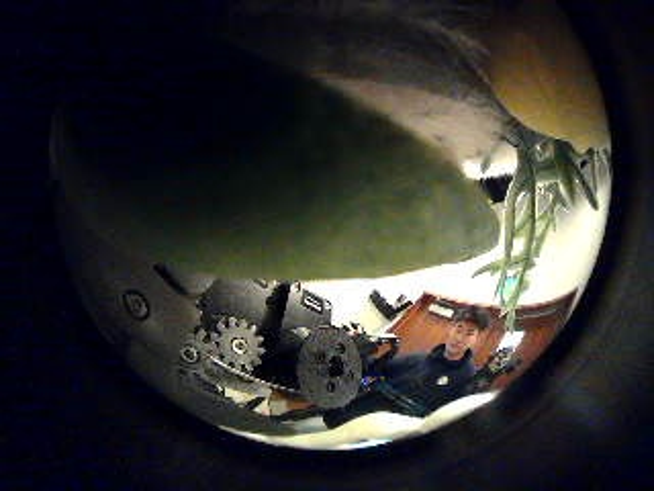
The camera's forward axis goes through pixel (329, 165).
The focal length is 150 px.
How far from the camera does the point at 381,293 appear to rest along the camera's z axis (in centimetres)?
103.7
